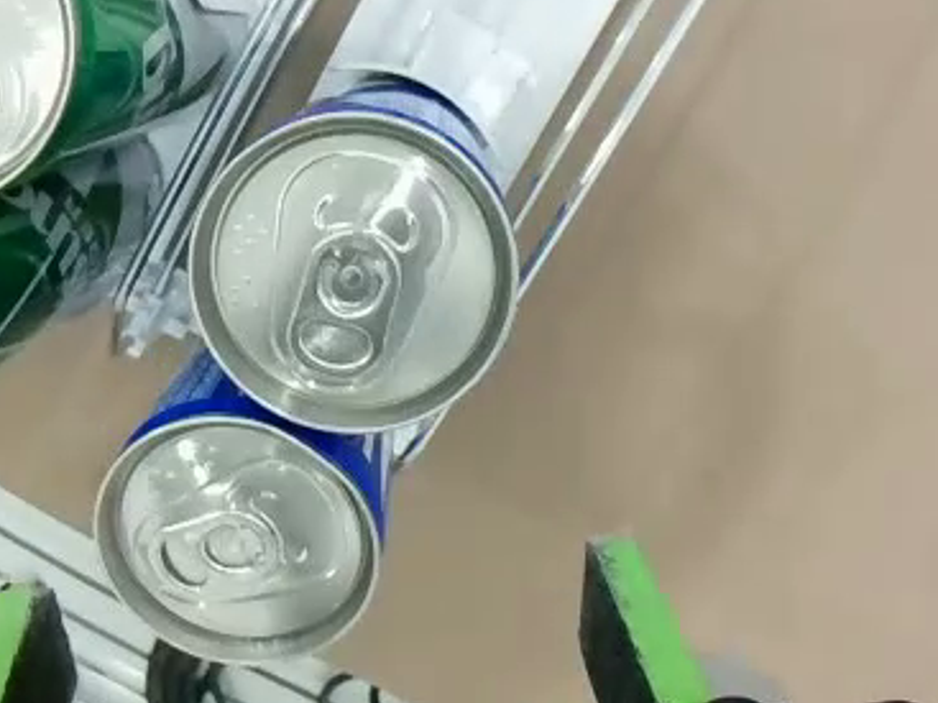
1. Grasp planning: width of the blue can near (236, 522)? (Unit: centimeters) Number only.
5.0
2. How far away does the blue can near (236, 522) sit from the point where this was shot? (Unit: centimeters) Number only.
15.6
